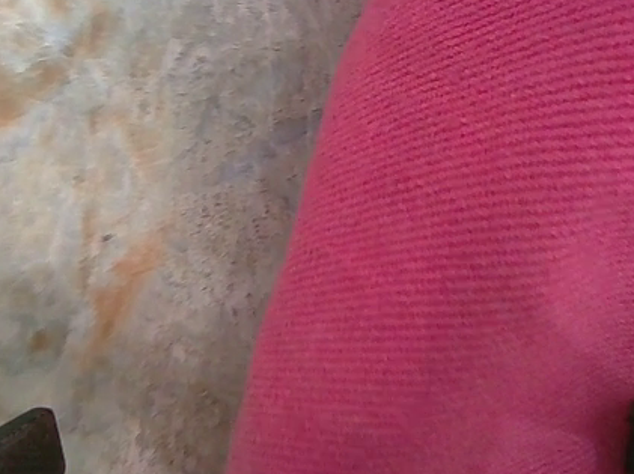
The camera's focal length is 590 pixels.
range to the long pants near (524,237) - 76 mm
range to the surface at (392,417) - 83 mm
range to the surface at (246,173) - 127 mm
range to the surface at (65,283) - 114 mm
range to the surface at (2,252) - 108 mm
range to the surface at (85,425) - 120 mm
